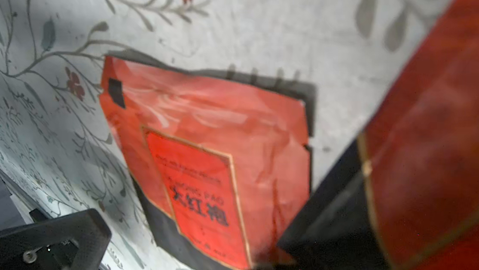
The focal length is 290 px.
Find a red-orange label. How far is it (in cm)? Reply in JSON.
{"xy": [197, 171], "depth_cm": 9.2}
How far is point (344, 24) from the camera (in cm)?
4.9
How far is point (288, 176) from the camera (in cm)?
7.0
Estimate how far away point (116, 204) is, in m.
0.168
